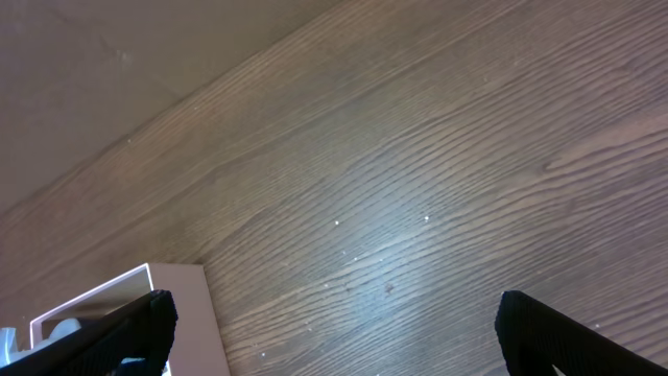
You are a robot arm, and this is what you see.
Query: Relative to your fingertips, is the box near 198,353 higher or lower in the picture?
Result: Lower.
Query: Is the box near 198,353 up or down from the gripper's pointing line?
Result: Down.
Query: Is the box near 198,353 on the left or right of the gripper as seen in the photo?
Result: Left.
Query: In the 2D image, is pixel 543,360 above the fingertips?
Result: No.
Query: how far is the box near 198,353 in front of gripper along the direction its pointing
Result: 8.3 in.
